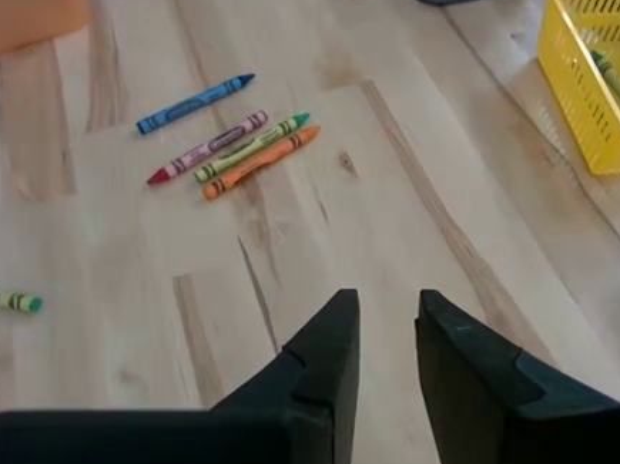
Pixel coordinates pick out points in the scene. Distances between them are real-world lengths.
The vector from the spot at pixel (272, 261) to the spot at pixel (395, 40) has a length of 217 mm.
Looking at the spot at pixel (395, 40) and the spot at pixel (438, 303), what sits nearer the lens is the spot at pixel (438, 303).
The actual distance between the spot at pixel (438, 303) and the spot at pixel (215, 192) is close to 227 mm.
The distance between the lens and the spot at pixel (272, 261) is 283 mm.
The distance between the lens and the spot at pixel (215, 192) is 302 mm.
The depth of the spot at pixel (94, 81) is 358 mm.
